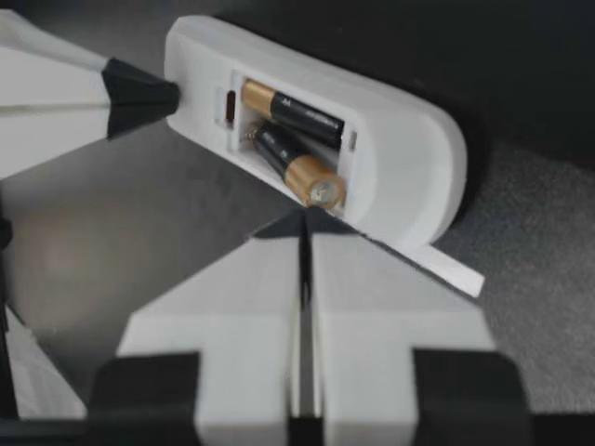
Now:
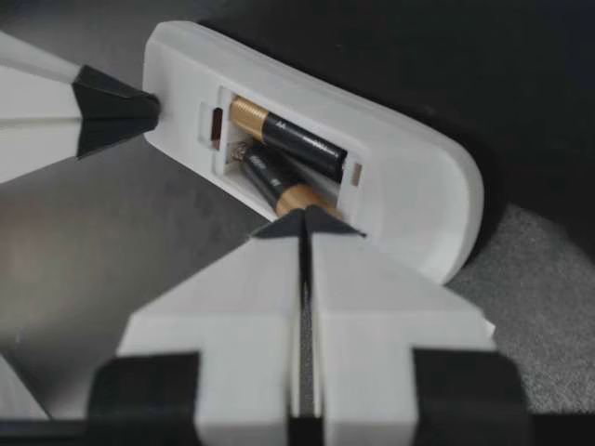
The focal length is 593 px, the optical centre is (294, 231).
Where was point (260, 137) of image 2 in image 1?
[269, 114]
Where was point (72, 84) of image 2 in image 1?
[102, 72]
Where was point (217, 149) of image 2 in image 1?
[231, 129]
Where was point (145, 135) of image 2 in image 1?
[168, 119]
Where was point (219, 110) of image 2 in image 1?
[233, 93]
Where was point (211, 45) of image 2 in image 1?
[224, 35]
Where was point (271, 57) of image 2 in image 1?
[279, 44]
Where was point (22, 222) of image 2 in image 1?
[58, 214]
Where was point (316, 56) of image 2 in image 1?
[318, 40]
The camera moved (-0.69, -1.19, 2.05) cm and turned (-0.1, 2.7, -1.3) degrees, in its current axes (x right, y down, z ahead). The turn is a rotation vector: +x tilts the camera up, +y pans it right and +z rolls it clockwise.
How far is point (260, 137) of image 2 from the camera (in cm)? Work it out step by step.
Match in image 1: (269, 114)
Lens distortion: small
With the camera's turn undone = (269, 114) rotated by (0.1, -2.7, 1.3) degrees = (244, 112)
Shift in y = 112 - 137 = -25 px
Pixels from centre = 112 - 231 = -119 px
Depth = (focal length * move down - pixels from centre * move ahead) / shift = (593 * (-1.19) - (-119) * 2.05) / (-25) = (-705.67 - (-243.95)) / (-25) = -461.72 / (-25) = 18.5 cm
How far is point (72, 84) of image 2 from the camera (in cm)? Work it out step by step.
Match in image 1: (102, 72)
Lens distortion: small
With the camera's turn undone = (102, 72) rotated by (0.1, -2.7, 1.3) degrees = (74, 64)
Shift in y = 64 - 84 = -20 px
Pixels from centre = 64 - 231 = -167 px
Depth = (focal length * move down - pixels from centre * move ahead) / shift = (593 * (-1.19) - (-167) * 2.05) / (-20) = (-705.67 - (-342.35)) / (-20) = -363.32 / (-20) = 18.2 cm
